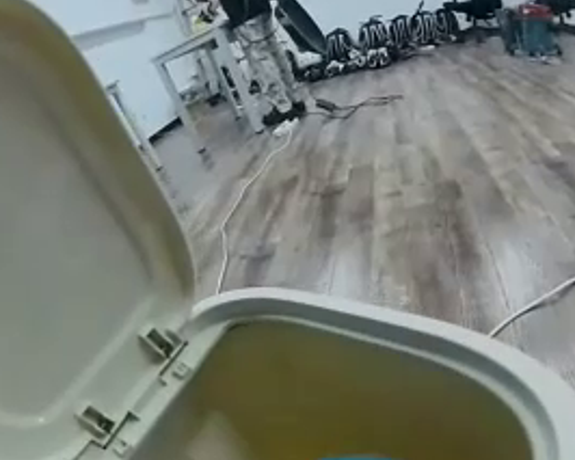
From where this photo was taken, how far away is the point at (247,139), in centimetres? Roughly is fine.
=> 243
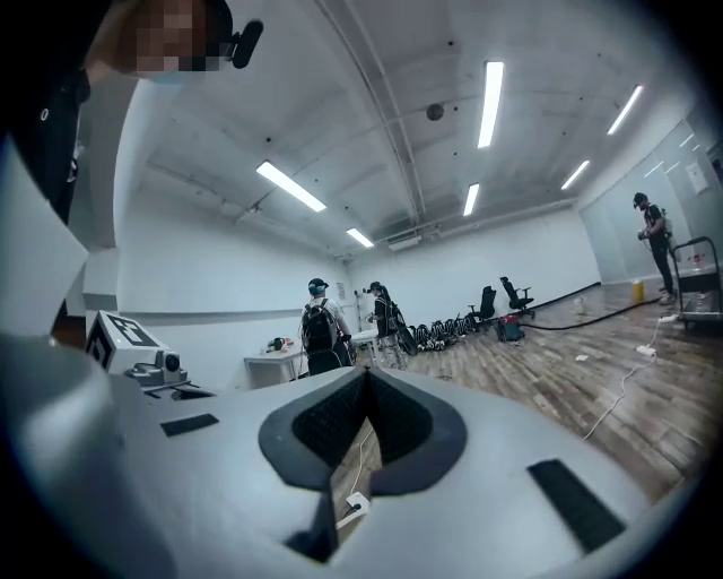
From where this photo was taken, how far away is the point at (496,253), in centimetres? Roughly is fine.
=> 420
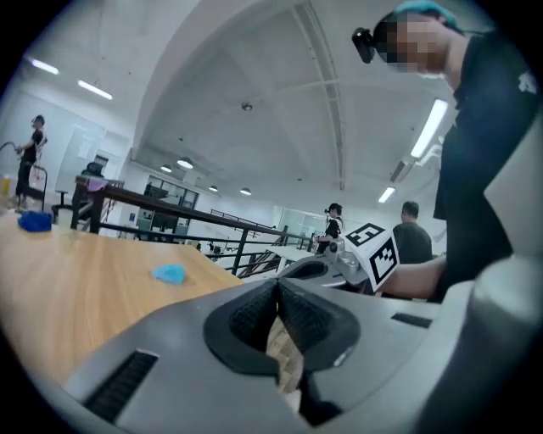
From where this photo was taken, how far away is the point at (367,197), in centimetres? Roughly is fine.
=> 465
